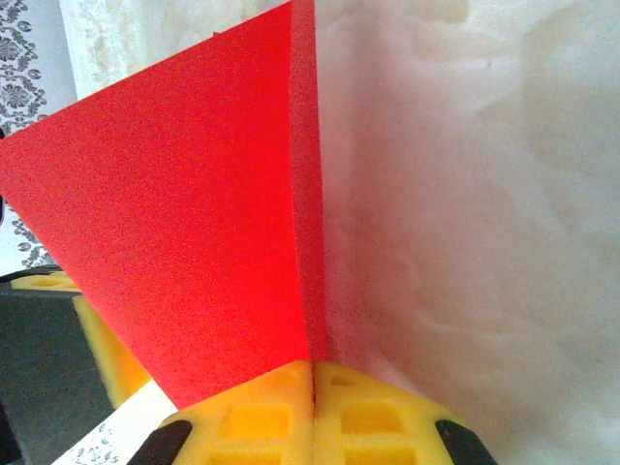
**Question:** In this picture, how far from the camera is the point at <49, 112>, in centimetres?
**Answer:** approximately 53.4cm

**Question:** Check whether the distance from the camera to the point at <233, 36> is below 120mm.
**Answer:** yes

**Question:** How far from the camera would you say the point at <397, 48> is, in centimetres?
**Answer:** approximately 8.1cm

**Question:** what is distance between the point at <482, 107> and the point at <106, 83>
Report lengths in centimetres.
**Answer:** approximately 36.3cm

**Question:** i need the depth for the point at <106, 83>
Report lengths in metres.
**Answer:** approximately 0.339m

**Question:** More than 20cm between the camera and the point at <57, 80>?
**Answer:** yes

